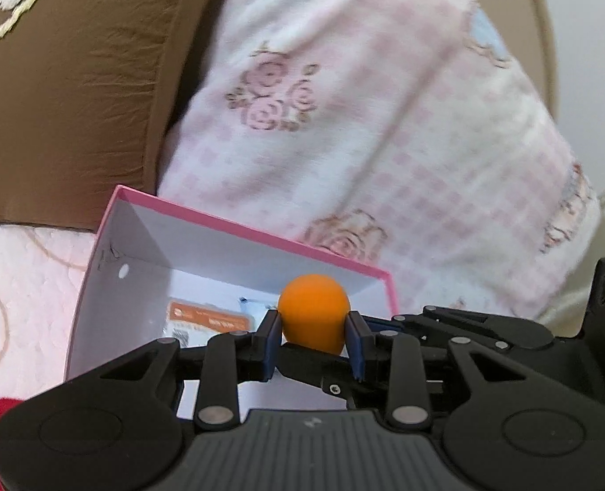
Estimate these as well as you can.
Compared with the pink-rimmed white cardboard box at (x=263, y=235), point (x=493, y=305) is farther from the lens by 15 cm.
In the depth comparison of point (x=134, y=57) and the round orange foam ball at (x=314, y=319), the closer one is the round orange foam ball at (x=314, y=319).
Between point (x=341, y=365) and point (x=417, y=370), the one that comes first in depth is point (x=417, y=370).
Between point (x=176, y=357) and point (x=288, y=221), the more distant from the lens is point (x=288, y=221).
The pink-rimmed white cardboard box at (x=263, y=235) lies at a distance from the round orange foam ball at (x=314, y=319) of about 14 cm.
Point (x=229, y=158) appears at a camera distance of 27 cm.
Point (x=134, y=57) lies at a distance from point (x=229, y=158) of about 12 cm.
